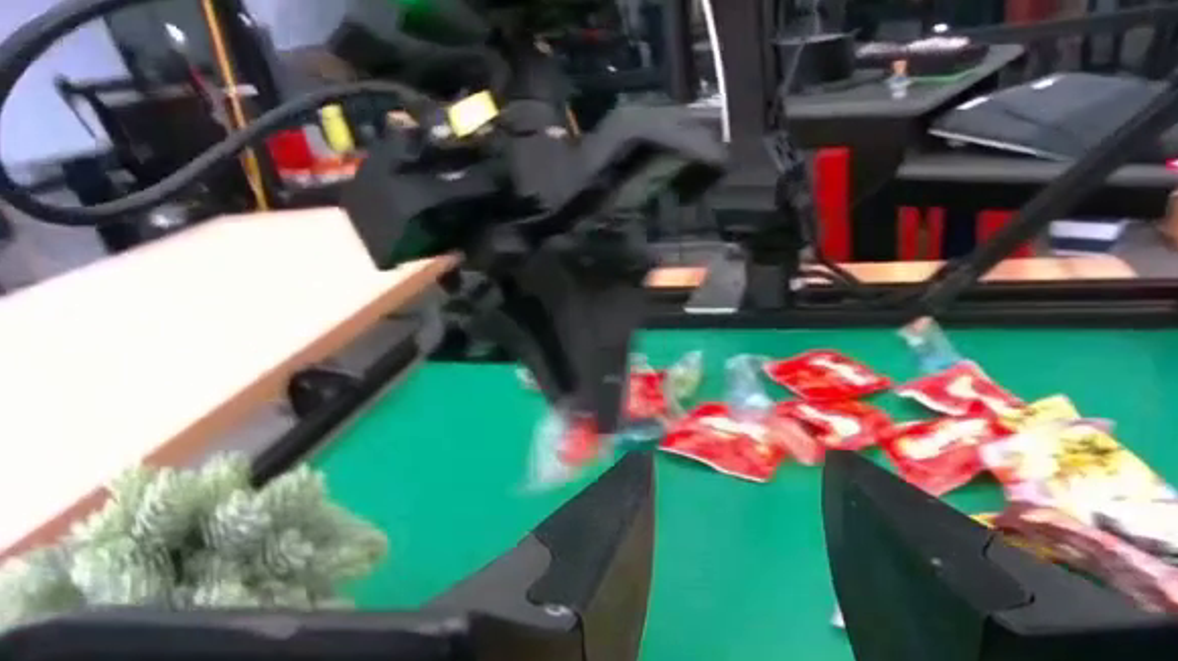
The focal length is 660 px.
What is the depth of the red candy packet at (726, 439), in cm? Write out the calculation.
Actual size ≈ 8.6 cm
Edges: (677, 422), (782, 460)
Size in pixels = √((782 − 677)² + (460 − 422)²) = 112 px
Distance = focal length × actual size ÷ size in pixels = 660 × 8.6 ÷ 112 = 50.7 cm
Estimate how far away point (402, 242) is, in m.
0.246
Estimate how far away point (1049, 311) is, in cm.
58.1
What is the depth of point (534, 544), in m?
0.072
